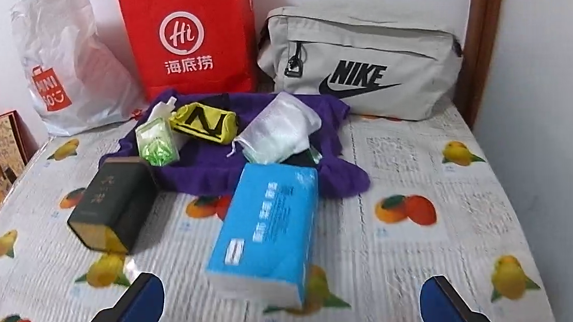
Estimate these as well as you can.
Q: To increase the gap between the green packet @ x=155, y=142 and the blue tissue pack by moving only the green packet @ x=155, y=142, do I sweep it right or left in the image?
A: Left
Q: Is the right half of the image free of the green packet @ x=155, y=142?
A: Yes
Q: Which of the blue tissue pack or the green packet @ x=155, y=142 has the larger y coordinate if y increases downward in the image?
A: The blue tissue pack
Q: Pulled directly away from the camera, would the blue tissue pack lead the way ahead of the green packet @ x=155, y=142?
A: No
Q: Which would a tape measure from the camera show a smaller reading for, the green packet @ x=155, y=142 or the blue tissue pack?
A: The blue tissue pack
